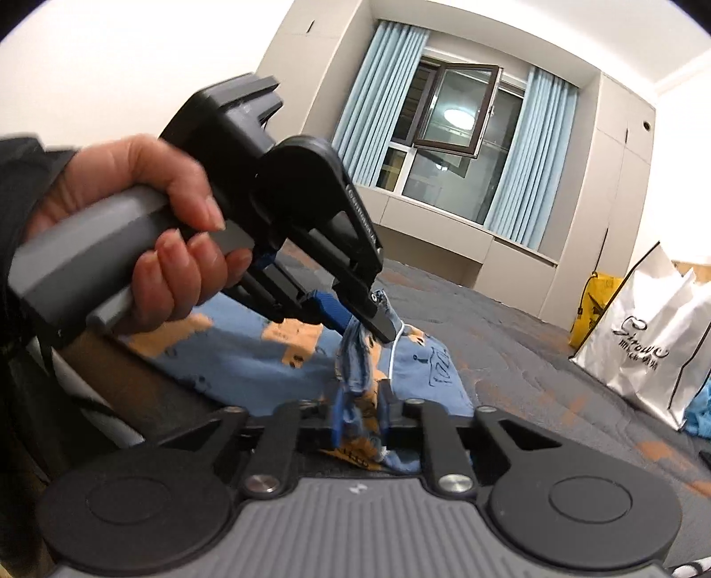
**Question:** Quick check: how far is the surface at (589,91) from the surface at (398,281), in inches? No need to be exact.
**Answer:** Approximately 92 in.

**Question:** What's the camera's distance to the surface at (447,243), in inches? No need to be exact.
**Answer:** Approximately 73 in.

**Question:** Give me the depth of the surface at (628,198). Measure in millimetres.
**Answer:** Approximately 1550 mm.

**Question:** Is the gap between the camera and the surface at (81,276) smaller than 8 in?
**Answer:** Yes.

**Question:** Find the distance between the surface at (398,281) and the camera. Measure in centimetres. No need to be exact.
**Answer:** Approximately 86 cm.

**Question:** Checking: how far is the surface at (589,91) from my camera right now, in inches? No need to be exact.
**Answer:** Approximately 63 in.

